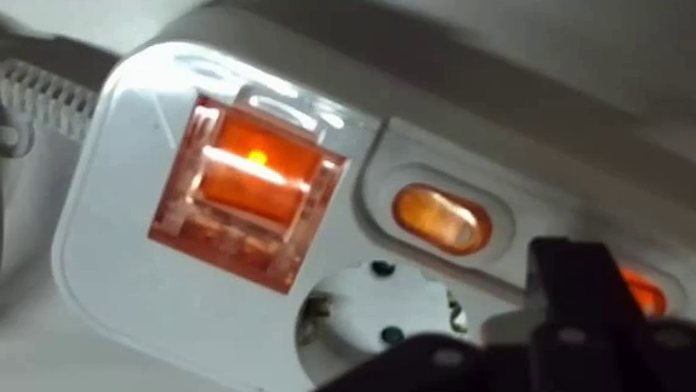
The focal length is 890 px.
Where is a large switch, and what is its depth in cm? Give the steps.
Pixel: (250, 191)
Edges: (175, 162), (320, 223)
Apparent size = √((320 - 175)² + (223 - 162)²) = 157 px
Physical size ≈ 3.3 cm
Distance from the camera = focal length · physical size / apparent size = 890 · 3.3 / 157 = 18.7 cm
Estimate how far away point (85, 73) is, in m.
0.21
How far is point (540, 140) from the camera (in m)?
0.22
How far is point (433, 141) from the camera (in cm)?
18.4
